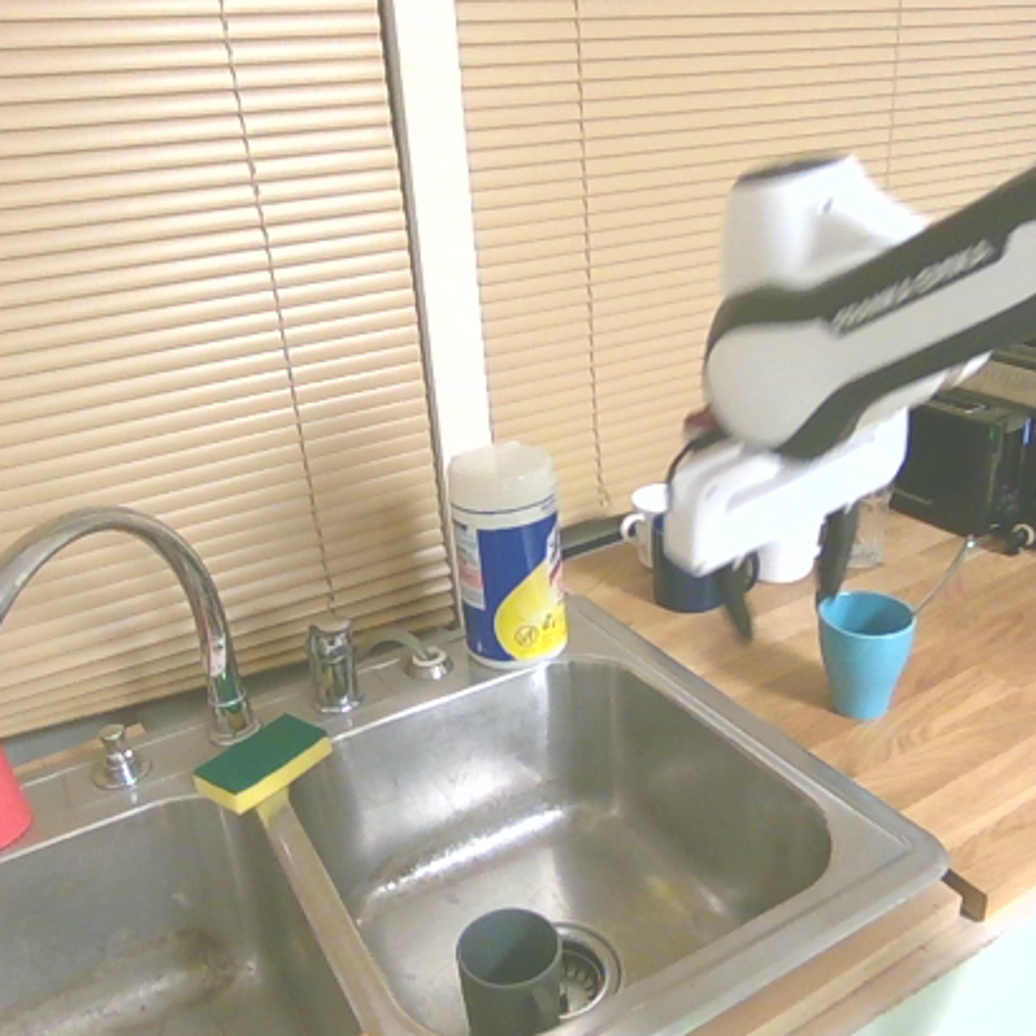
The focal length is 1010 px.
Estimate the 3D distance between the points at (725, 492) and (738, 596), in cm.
10.4
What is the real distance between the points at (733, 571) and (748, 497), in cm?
6.5
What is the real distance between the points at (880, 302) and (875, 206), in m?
0.142
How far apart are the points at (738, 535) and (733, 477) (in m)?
0.048
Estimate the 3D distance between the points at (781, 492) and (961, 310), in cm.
28.0
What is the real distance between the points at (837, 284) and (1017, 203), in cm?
9.2
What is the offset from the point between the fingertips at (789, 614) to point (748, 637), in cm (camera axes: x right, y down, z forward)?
-3.8, 1.5, -2.6
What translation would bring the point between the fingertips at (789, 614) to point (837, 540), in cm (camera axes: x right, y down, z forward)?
3.2, -5.8, -2.1
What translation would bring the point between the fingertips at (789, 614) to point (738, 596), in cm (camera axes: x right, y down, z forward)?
-5.0, -1.8, -5.0
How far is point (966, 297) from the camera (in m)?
0.435
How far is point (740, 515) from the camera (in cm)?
69.8
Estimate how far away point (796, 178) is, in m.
0.587
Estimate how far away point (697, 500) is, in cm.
67.3
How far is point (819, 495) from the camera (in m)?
0.730
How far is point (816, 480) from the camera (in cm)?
72.2
